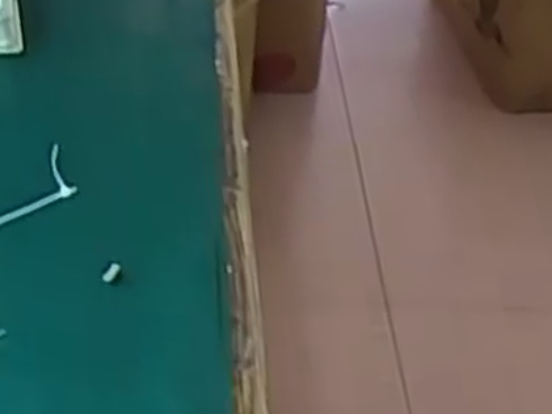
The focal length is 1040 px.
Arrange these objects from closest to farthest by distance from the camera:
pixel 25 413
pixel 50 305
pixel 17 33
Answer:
1. pixel 25 413
2. pixel 50 305
3. pixel 17 33

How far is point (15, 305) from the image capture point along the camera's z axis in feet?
1.46

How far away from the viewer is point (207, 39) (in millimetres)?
643

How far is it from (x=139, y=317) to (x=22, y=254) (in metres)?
0.07

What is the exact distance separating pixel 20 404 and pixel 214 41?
297 mm

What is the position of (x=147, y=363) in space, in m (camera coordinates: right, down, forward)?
(-0.053, 0.065, 0.433)

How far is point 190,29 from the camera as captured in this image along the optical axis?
0.65 m

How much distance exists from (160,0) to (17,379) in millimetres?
335

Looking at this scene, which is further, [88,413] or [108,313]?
[108,313]

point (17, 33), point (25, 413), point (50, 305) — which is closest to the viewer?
point (25, 413)

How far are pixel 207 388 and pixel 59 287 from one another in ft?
0.28

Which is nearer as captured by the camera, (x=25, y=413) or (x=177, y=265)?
(x=25, y=413)

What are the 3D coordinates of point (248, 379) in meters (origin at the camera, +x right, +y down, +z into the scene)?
(-0.011, 0.070, 0.425)

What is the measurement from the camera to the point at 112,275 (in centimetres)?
46.2

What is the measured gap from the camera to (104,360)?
1.422 feet

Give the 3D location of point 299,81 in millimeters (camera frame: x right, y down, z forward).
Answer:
(45, -240, 2007)

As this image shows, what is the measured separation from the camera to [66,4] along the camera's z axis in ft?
2.21

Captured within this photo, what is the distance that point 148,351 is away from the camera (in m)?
0.44

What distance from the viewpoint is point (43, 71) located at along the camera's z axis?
0.63m

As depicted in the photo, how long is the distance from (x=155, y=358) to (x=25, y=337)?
0.06 m

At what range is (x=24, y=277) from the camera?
0.46 meters

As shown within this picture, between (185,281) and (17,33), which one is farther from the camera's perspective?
(17,33)

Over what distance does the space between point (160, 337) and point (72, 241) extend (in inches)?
2.85
